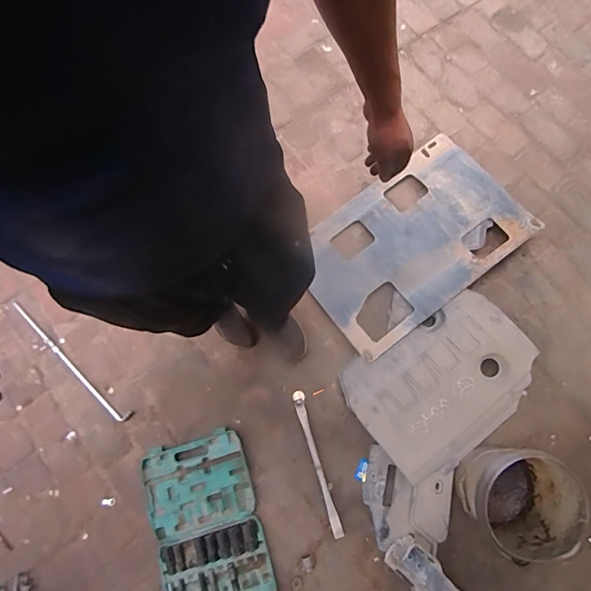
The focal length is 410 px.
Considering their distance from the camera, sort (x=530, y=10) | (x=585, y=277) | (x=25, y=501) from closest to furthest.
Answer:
(x=25, y=501), (x=585, y=277), (x=530, y=10)

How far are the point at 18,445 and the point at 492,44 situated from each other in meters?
2.306

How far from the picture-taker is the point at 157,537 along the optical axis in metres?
1.174

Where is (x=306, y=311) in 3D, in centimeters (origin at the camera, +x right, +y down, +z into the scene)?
(3.9, 5.4, 140.7)

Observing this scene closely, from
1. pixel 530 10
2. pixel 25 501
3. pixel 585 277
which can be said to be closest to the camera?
pixel 25 501

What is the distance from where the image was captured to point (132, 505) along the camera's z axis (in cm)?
120.6

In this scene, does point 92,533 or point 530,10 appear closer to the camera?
point 92,533

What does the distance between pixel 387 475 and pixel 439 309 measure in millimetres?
547

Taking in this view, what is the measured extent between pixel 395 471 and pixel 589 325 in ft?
2.682

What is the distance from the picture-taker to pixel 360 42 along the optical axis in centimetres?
54.2

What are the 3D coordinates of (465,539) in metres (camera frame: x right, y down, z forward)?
(0.487, 0.700, 1.170)

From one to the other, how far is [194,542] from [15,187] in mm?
1165

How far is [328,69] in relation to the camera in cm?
170.7

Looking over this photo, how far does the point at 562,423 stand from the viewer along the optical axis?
1.279 m

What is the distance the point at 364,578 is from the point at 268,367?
2.164ft

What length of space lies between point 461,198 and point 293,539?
1263 mm

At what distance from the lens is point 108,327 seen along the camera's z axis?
4.548 feet

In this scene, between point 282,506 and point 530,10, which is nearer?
point 282,506

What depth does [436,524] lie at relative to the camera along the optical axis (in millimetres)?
1179

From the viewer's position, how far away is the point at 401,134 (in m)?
0.645

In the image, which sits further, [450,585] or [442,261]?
[442,261]

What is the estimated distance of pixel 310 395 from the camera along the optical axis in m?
1.319

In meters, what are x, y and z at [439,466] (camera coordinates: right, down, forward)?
(0.425, 0.506, 1.211)
